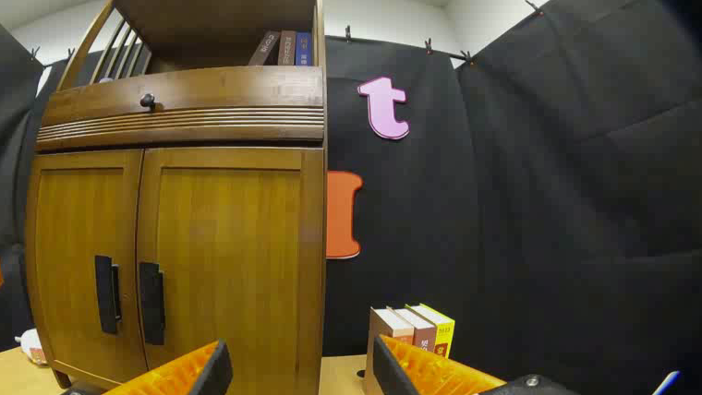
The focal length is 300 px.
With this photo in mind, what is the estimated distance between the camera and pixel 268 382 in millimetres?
382

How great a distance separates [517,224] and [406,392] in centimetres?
102.7

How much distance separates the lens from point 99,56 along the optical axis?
0.831 metres

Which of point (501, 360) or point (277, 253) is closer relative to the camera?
point (277, 253)

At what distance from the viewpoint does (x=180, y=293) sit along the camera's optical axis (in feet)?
1.226

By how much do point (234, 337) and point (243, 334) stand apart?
0.054ft

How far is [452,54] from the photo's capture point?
48.69 inches

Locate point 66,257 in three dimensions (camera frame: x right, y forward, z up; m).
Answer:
(-0.498, 0.329, -0.123)

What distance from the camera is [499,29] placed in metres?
1.266

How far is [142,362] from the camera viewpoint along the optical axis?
334mm

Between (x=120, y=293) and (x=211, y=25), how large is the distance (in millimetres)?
887

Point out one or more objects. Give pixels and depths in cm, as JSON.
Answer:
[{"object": "books", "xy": [420, 337], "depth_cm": 46.9}, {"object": "cabinet", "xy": [181, 262], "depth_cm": 38.2}]

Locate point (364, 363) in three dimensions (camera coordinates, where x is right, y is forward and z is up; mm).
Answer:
(69, 807, -594)

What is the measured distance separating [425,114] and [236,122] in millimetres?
869

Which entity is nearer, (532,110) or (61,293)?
(61,293)

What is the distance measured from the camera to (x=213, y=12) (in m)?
0.645

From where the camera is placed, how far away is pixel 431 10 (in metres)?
1.538

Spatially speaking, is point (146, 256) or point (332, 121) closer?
point (146, 256)
